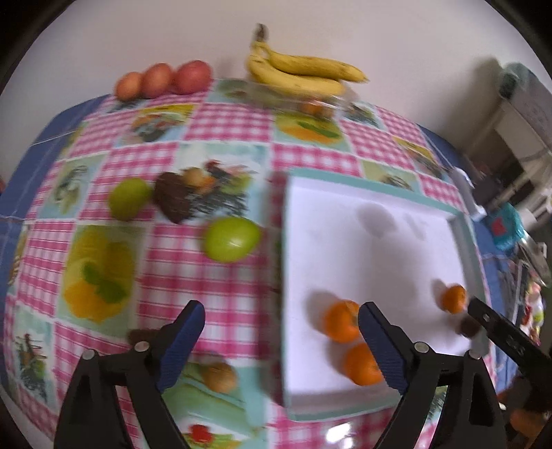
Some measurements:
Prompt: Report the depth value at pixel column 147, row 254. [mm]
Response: About 179 millimeters from the camera.

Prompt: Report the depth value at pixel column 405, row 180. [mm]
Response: About 280 millimeters from the camera.

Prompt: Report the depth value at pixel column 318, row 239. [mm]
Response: About 212 millimeters from the camera.

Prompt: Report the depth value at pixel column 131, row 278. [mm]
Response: About 166 millimeters from the camera.

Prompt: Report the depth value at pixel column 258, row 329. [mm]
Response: About 169 millimeters from the camera.

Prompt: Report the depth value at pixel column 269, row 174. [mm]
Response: About 242 millimeters from the camera.

